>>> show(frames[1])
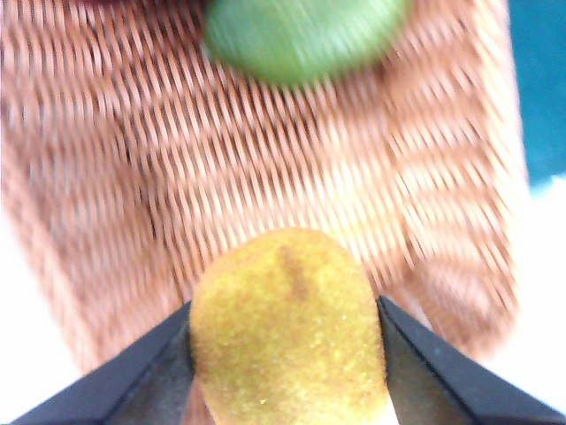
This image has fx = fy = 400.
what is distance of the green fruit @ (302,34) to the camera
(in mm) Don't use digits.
one hundred fifty-five millimetres

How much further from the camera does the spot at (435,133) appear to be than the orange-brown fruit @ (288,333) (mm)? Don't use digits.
eighty-seven millimetres

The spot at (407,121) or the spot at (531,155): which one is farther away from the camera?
the spot at (531,155)

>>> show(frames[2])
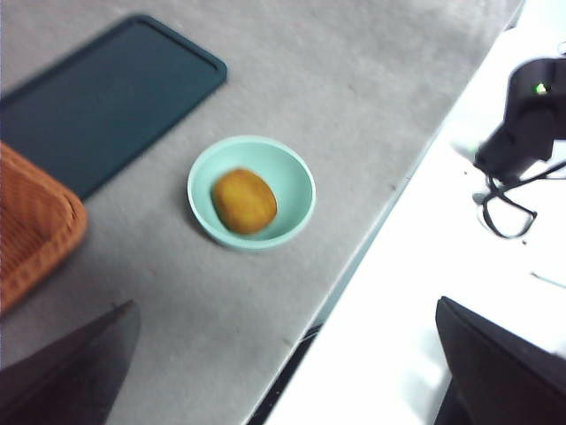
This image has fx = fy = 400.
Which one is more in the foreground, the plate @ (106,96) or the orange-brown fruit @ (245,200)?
the orange-brown fruit

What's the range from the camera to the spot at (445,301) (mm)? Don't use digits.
one hundred seventeen millimetres

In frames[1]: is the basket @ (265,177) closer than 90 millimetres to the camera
no

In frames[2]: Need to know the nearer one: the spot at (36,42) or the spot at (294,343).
the spot at (294,343)

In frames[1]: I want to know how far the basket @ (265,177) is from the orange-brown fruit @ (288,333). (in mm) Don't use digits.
one hundred thirty-two millimetres

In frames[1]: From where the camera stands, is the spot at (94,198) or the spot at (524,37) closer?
the spot at (94,198)

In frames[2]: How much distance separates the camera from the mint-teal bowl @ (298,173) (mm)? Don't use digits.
four hundred seventeen millimetres

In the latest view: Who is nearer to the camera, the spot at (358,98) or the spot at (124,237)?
the spot at (124,237)

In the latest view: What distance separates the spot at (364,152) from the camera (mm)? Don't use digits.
four hundred ninety-six millimetres

